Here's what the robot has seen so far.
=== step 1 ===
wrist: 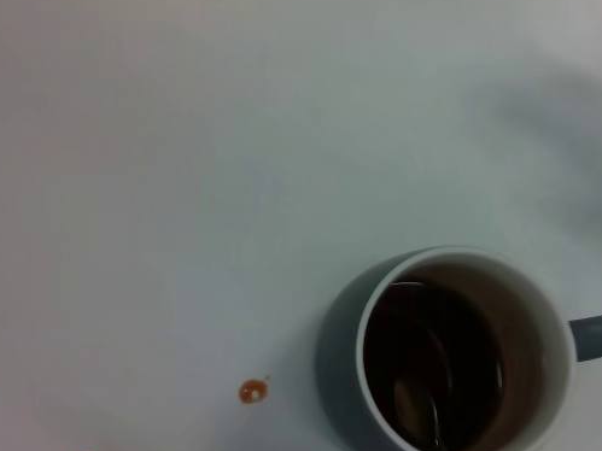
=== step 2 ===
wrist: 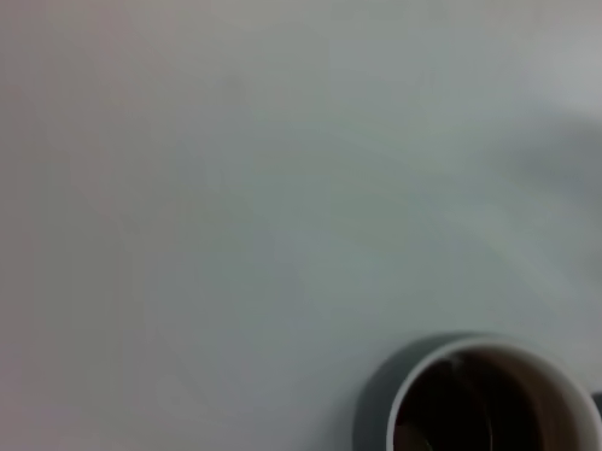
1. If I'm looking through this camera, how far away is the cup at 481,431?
339 mm
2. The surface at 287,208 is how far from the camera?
367 mm
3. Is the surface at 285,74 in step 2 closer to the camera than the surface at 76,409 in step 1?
no
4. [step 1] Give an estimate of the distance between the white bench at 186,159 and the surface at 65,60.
74 mm
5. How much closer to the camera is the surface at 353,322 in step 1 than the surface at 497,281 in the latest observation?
86 mm
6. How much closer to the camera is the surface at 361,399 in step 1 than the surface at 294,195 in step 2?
115 mm
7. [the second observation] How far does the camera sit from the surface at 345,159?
373 mm
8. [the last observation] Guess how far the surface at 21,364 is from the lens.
347 mm
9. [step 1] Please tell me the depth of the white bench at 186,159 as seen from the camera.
348 mm
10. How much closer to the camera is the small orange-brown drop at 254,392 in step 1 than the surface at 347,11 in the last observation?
69 mm
